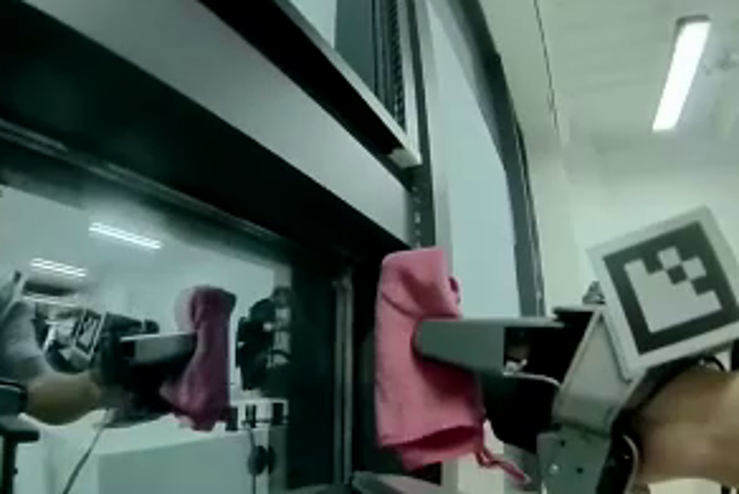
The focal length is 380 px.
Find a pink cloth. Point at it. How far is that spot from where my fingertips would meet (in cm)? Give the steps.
Where the fingertips would meet: pixel (374, 473), depth ≈ 11.0 cm
Pink cloth: pixel (428, 406), depth ≈ 24.9 cm
Ahead = object depth - fingertip depth = 24.9 - 11.0 = 13.9 cm
Right of the fingertips ≈ 4.6 cm
Down from the fingertips ≈ 2.0 cm
Distance = √(ahead² + right² + down²) = √(13.9² + 4.6² + 2.0²) = 14.8 cm
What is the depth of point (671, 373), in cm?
15.4
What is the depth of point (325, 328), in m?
0.387
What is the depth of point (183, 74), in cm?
15.0
